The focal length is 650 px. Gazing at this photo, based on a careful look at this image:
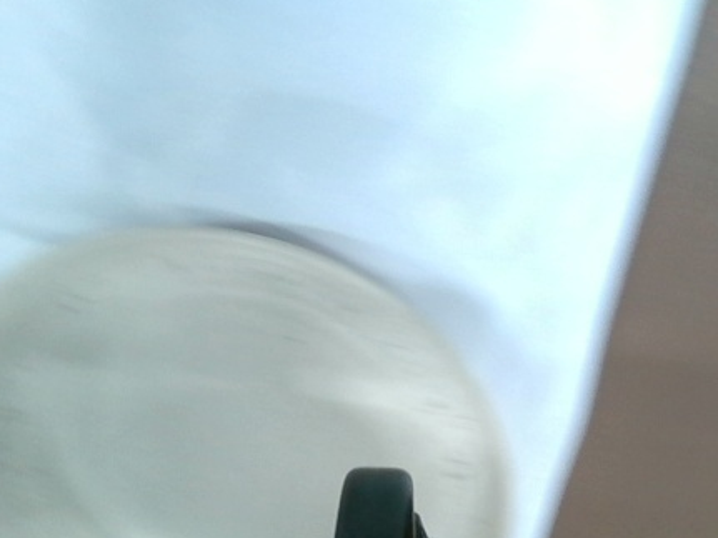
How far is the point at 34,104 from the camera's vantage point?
233 millimetres

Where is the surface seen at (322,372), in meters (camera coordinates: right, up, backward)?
(-0.014, -0.040, -0.250)

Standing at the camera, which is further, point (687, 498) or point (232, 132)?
point (687, 498)

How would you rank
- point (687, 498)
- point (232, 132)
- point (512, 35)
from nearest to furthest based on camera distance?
point (512, 35)
point (232, 132)
point (687, 498)

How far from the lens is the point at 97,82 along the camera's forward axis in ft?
0.748

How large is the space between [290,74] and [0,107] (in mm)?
100

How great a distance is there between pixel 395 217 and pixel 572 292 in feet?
0.233

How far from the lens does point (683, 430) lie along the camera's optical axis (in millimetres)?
254

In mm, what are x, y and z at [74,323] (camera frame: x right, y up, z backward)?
(-105, -21, -251)

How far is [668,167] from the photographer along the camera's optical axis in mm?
219

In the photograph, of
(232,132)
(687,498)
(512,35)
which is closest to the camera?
(512,35)

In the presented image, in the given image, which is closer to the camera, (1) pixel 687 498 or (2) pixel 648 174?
(2) pixel 648 174

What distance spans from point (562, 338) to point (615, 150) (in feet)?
0.237

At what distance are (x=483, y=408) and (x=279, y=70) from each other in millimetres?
142

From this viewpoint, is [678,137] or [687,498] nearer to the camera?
[678,137]

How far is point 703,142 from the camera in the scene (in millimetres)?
215

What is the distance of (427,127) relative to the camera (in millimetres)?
219

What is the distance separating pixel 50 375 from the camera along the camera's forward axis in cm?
26.0

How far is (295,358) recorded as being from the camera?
0.819 feet

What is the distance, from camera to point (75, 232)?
0.809ft

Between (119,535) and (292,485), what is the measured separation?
8.3cm

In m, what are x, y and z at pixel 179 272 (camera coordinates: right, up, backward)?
(-0.064, -0.002, -0.241)

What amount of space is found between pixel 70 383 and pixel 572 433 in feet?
0.660
